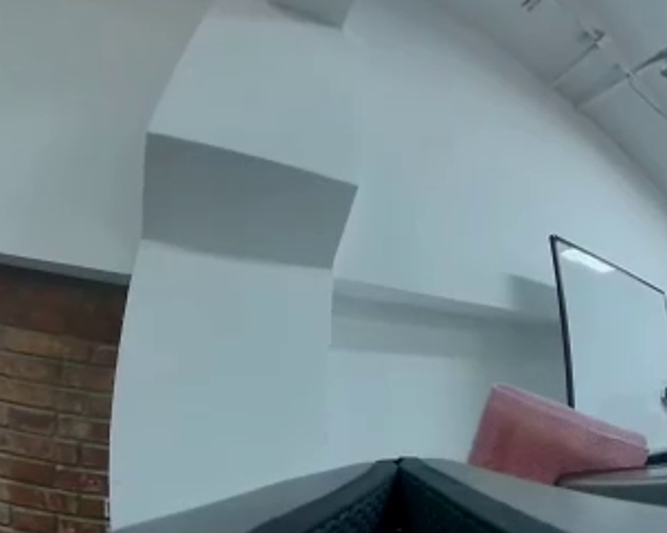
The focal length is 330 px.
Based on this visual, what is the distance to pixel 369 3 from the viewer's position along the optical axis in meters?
1.298

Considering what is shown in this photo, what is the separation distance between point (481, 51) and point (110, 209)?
6.095 ft

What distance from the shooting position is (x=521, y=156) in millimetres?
1328

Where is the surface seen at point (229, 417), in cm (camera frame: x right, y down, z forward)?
(-20.3, 27.9, 58.2)

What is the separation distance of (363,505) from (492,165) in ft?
4.502

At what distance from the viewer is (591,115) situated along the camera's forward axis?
1886 mm

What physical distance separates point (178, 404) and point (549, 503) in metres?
0.637

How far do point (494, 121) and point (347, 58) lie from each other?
876mm

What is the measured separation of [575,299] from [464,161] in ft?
2.075

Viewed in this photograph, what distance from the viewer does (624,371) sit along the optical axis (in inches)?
35.79

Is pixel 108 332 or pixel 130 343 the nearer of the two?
pixel 130 343

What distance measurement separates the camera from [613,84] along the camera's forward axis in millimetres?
1598

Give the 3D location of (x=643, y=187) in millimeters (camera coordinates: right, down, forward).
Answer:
(2599, -769, 2090)

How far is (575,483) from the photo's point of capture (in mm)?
109

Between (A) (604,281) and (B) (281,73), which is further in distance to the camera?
(A) (604,281)

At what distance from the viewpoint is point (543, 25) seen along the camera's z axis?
145.5cm

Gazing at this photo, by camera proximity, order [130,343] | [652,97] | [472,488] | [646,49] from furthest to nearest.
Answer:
[652,97]
[646,49]
[130,343]
[472,488]

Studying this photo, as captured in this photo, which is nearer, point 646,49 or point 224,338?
point 224,338

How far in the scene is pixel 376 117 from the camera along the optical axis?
1.044 m

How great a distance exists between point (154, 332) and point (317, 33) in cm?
80.1

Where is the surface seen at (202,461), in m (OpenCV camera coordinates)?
(-0.251, 0.349, 0.539)

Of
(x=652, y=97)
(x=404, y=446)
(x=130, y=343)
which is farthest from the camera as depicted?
(x=652, y=97)

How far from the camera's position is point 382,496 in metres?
0.089
